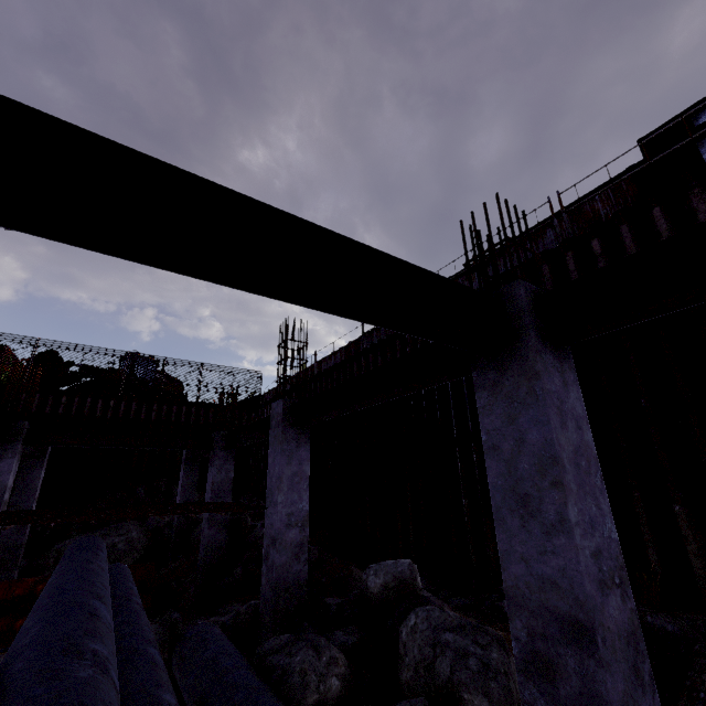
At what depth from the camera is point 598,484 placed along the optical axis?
8.79 feet

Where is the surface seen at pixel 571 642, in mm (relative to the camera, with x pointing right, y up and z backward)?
(1380, -1825, -2225)

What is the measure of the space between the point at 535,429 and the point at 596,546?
84 cm

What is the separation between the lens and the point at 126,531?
47.8ft

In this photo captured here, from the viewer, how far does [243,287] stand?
200 centimetres

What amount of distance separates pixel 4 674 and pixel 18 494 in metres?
13.4

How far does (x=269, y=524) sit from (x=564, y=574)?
17.1ft

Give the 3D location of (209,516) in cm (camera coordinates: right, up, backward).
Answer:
(-406, -462, -995)

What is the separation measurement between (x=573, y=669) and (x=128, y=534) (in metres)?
17.0

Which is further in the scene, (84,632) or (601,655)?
(84,632)

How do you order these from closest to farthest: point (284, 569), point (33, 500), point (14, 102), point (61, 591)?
point (14, 102), point (61, 591), point (284, 569), point (33, 500)

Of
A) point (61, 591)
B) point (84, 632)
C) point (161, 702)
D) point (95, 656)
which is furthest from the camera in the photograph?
point (61, 591)

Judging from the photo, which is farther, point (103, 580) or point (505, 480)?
point (103, 580)

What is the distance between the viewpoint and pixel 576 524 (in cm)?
236

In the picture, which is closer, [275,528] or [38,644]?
[38,644]

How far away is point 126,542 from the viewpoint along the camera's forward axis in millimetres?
14000

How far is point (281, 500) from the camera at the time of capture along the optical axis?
627cm

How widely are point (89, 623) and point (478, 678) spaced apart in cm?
348

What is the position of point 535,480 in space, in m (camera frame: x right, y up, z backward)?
(1.34, -0.93, -2.58)

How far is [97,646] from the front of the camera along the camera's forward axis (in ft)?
7.17

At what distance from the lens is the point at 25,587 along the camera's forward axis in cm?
841

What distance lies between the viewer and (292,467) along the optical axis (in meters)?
6.56

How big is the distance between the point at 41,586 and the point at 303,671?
28.9 feet
